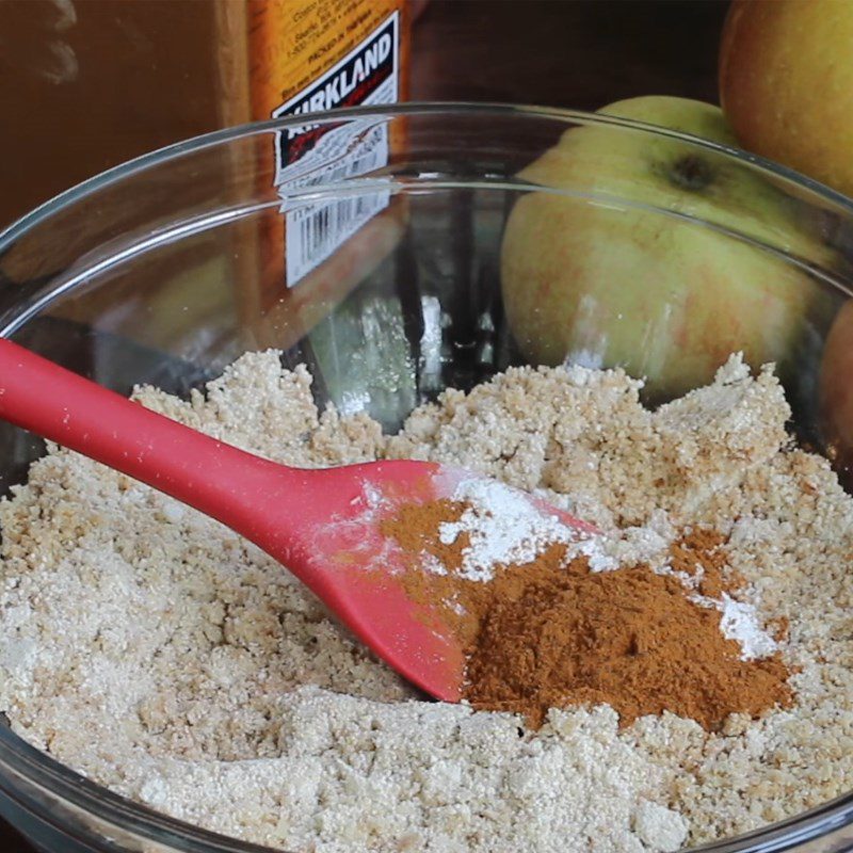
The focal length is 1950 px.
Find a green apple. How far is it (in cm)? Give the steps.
Pixel: (655, 254)
Edges: (508, 225), (815, 286)
Apparent size = √((815 - 508)² + (286 - 225)²) = 313 px
Physical size ≈ 7.5 cm
Distance from the camera = focal length × physical size / apparent size = 1950 × 7.5 / 313 = 46.7 cm
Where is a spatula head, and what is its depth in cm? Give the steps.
Pixel: (385, 565)
Edges: (379, 463), (419, 687)
Apparent size = √((419 - 379)² + (687 - 463)²) = 228 px
Physical size ≈ 4.9 cm
Distance from the camera = focal length × physical size / apparent size = 1950 × 4.9 / 228 = 41.9 cm
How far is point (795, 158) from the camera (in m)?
0.464
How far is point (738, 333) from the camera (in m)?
0.461
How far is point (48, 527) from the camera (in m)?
0.419
